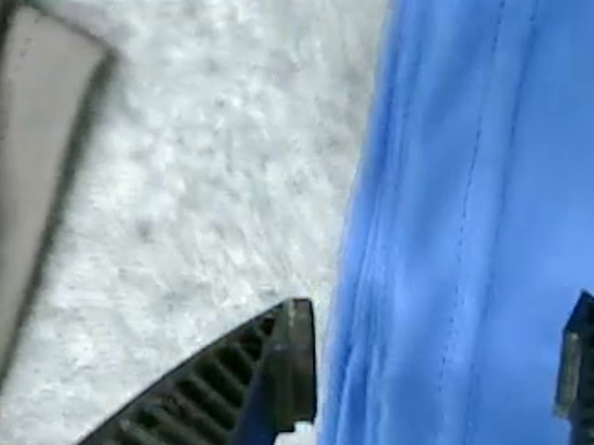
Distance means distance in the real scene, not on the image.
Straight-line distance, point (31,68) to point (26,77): 2 mm.
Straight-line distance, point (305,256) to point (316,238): 4 mm.
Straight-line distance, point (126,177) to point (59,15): 29 mm.
